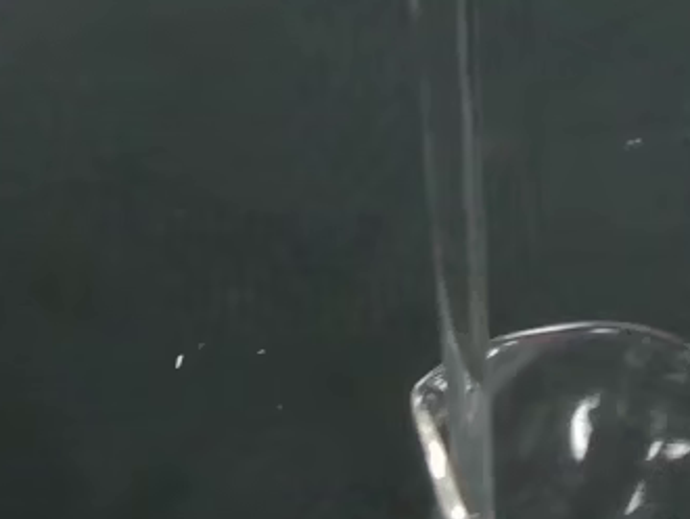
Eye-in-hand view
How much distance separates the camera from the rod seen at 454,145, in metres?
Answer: About 0.427 metres
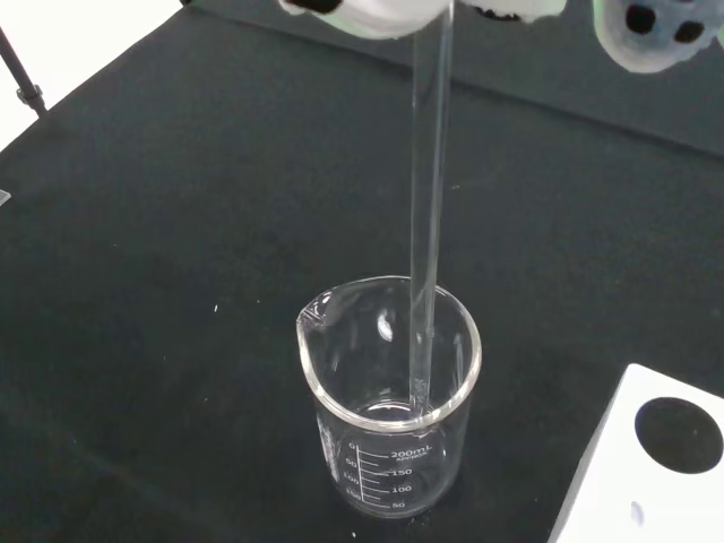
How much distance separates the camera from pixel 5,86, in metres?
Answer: About 1.132 metres
